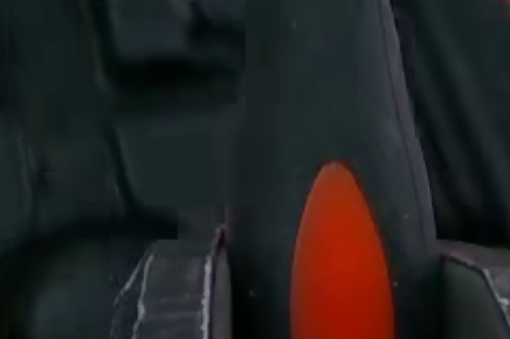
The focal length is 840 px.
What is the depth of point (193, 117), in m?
0.208
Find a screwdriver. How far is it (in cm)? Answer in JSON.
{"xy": [333, 259], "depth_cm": 9.3}
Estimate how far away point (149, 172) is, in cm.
20.0
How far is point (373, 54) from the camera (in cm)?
10.1
